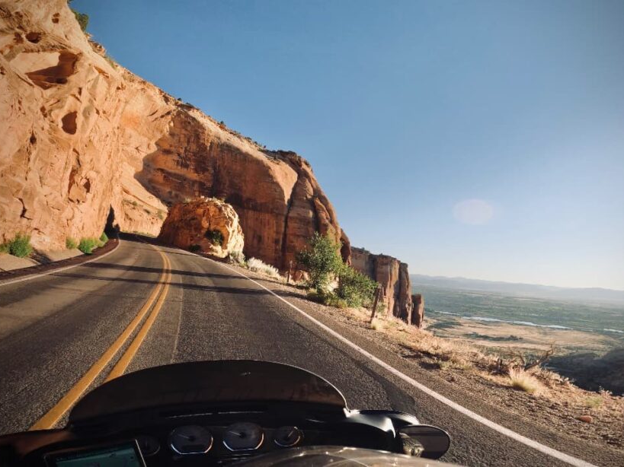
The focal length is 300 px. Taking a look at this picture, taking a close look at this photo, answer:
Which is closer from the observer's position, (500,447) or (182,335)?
(500,447)

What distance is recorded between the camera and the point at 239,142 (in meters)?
53.3

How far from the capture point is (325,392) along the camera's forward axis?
146cm

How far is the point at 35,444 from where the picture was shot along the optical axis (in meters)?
1.14

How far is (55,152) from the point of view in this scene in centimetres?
1601

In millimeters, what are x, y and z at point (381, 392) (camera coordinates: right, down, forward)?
(888, 2007, 3682)

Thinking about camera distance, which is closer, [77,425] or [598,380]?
[77,425]

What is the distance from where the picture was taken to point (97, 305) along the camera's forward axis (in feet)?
23.1

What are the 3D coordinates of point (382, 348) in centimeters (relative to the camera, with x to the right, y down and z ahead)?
(151, 242, 613)

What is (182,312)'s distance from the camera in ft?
22.9

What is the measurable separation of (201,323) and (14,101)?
13475 millimetres

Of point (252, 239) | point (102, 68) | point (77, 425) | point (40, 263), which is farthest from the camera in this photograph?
point (252, 239)

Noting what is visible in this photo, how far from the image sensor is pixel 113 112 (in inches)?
926

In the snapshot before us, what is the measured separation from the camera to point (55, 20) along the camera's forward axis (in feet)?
59.7

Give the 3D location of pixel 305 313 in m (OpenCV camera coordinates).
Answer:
(-0.14, 2.31, 8.65)

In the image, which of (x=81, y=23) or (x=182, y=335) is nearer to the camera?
(x=182, y=335)

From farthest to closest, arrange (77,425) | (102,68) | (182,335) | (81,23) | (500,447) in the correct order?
(81,23) → (102,68) → (182,335) → (500,447) → (77,425)

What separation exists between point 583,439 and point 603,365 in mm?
36911

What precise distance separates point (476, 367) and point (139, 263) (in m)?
15.8

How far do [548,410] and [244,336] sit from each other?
4.85 meters

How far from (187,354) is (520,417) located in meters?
4.52

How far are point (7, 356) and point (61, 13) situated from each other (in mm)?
22854

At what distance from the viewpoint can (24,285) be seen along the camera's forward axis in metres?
8.28
